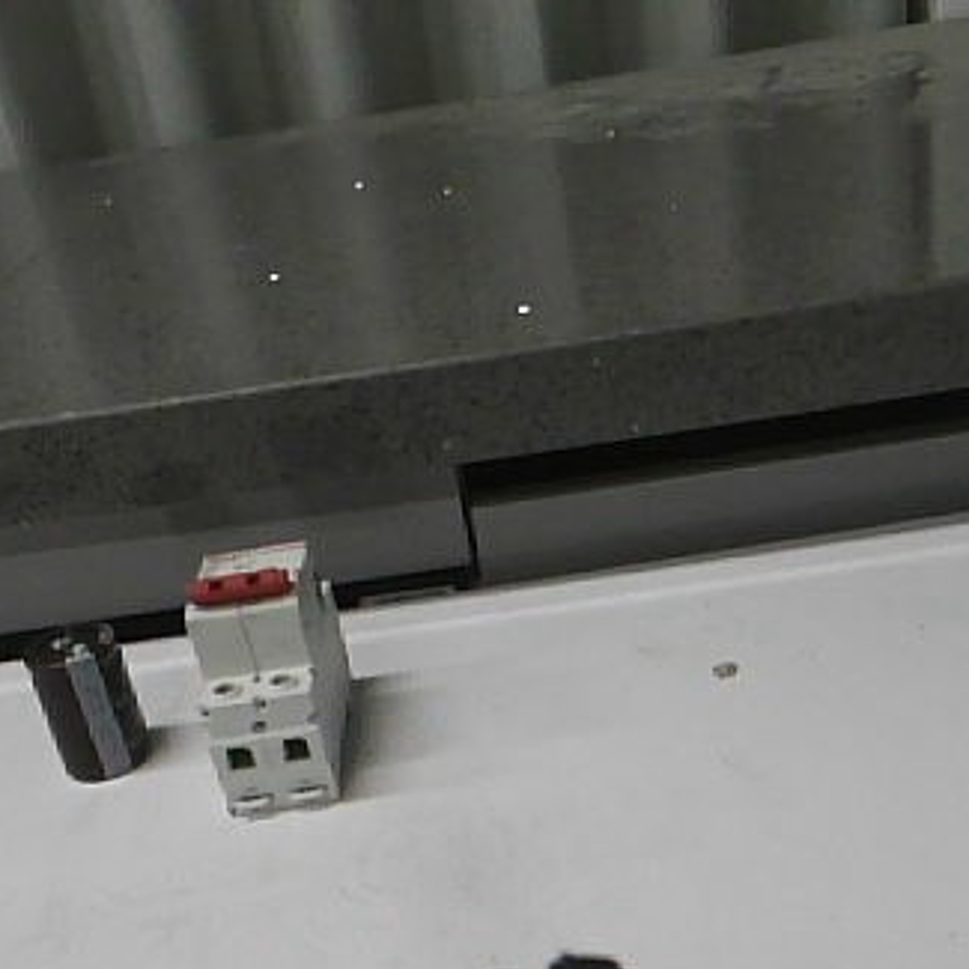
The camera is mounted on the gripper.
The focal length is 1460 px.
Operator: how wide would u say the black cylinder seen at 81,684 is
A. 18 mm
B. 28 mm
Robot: B. 28 mm
